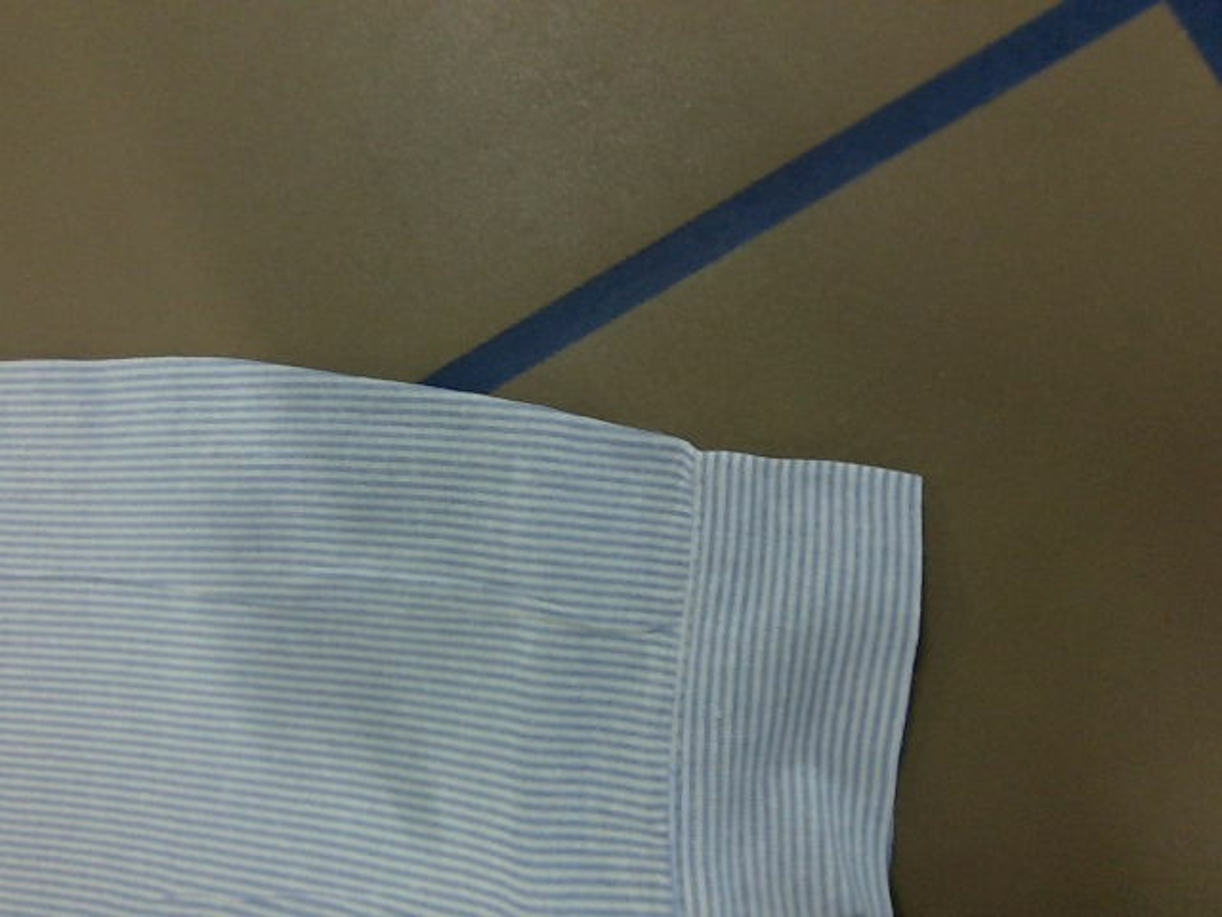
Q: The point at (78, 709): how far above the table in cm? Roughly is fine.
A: Relative to the table, the height of the point at (78, 709) is 0 cm.
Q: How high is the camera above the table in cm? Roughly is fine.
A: The camera is 18 cm above the table.
